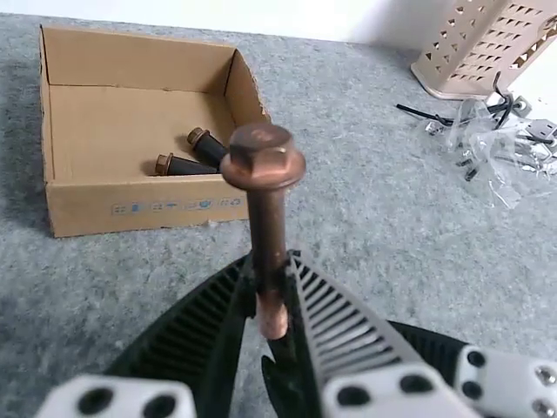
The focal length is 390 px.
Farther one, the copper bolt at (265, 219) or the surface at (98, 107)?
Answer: The surface at (98, 107) is further.
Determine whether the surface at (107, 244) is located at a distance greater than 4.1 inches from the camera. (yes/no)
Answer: Yes
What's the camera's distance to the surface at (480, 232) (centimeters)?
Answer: Around 37.4 centimeters.
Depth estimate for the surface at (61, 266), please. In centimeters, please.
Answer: It's about 23.0 centimeters away.
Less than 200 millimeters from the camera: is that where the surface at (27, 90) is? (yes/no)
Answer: No
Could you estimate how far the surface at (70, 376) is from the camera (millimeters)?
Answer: Close to 198 millimeters.
